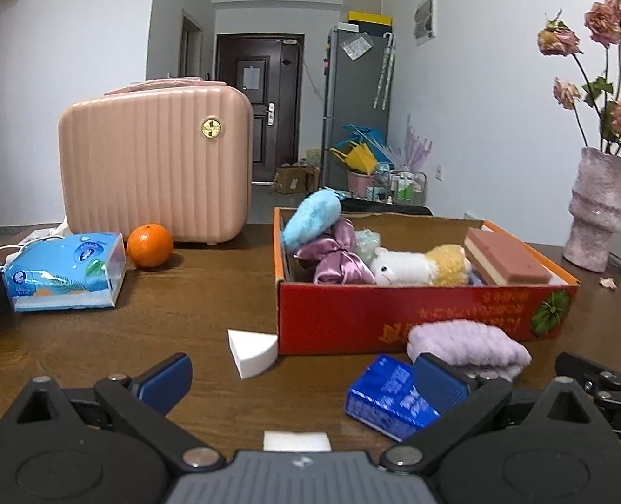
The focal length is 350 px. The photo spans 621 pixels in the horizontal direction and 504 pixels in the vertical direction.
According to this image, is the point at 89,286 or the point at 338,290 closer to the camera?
the point at 338,290

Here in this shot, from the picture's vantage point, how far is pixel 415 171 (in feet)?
7.35

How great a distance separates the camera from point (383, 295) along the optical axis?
0.890ft

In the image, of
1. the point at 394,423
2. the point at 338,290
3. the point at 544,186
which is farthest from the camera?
the point at 544,186

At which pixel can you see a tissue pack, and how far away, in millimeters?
(67, 272), 305 millimeters

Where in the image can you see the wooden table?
[195,295]

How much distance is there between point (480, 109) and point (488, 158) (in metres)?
0.25

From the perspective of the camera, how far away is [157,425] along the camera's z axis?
67 mm

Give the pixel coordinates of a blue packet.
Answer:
(388,400)

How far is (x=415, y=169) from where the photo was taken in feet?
7.38

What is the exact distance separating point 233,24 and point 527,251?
4849 mm

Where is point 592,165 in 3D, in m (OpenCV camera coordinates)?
(0.549, -0.177, 0.496)

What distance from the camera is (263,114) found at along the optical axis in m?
4.46

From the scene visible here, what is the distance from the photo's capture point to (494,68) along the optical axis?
1.22 metres

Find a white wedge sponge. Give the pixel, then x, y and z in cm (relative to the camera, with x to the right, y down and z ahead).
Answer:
(253, 353), at (-4.4, 7.9, 26.1)

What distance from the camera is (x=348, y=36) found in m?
2.60

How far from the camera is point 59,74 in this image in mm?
2073

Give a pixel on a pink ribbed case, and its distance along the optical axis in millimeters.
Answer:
[156, 165], 448 millimeters

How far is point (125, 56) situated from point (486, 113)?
252.3 centimetres

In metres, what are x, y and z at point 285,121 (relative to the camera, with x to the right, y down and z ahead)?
(-0.330, -1.786, 4.521)

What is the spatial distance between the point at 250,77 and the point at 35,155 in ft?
9.67

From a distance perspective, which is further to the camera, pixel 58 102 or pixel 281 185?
pixel 281 185
